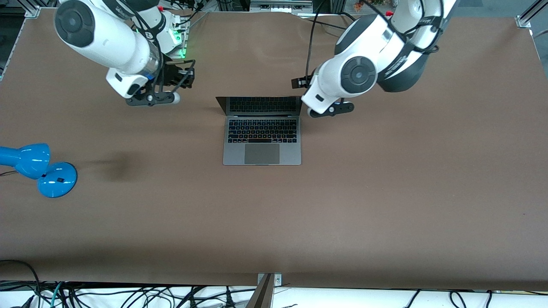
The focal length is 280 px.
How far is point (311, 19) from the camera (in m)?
1.278
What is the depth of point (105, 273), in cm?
96.4
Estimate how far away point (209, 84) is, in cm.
121.1
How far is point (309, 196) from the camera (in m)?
1.052
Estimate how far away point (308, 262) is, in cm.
97.9
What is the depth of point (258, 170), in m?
1.086
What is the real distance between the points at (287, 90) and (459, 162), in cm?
74.3
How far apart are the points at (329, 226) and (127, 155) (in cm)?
82.6
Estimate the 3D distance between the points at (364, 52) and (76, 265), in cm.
112.9
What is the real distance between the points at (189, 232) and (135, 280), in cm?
23.3
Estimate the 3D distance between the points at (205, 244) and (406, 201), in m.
0.758
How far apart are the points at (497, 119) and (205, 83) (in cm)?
123.4
